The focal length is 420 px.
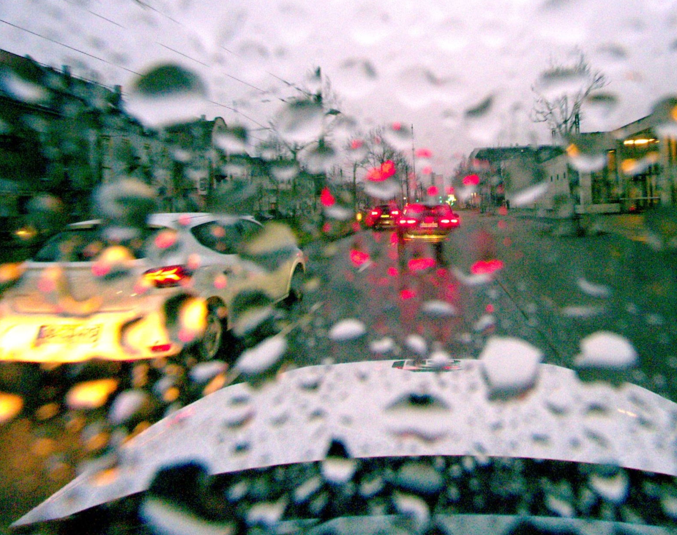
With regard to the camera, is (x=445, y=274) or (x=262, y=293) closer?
(x=262, y=293)

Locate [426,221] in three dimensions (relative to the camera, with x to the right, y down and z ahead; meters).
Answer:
(2.40, -1.21, 11.21)

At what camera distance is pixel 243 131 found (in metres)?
22.2

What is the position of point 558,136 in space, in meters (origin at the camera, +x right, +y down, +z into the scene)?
(9.11, -5.26, 15.54)

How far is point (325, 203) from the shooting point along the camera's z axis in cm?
2127

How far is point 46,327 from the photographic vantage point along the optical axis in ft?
12.1

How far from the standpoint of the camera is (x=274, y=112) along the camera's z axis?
57.5 ft

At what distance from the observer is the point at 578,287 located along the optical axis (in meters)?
6.38

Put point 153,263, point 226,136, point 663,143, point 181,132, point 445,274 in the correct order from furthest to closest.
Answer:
point 226,136
point 181,132
point 663,143
point 445,274
point 153,263

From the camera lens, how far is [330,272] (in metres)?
10.1

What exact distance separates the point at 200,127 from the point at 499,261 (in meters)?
28.4

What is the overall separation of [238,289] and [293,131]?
14993 millimetres

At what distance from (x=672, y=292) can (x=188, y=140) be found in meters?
72.4

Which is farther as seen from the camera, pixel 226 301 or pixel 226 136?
pixel 226 136

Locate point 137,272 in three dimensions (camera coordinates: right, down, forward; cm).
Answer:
(-155, 0, 377)

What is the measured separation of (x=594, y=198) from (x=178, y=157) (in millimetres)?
62470

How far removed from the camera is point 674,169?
18570 millimetres

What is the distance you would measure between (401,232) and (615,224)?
11.4 metres

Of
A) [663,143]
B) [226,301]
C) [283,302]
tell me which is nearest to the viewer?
[226,301]

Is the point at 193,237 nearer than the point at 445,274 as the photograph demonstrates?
Yes

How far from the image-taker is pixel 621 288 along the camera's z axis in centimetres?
590

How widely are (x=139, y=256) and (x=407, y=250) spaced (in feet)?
27.3

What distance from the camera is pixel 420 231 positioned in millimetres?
11283
